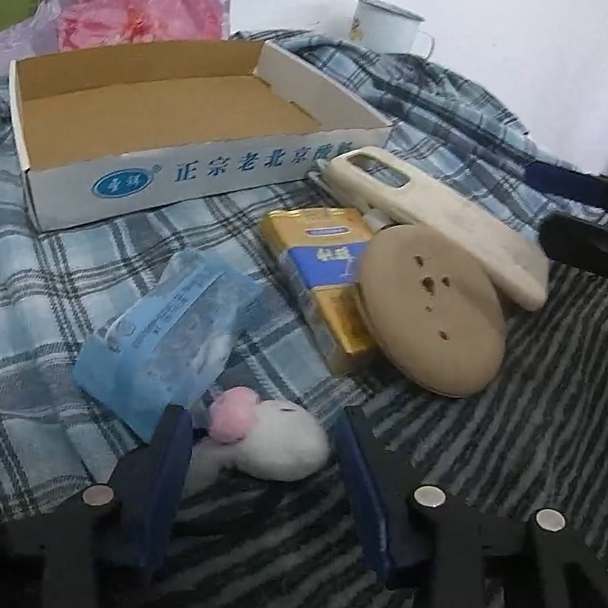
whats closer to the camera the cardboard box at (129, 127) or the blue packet blue packet
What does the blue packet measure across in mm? 37
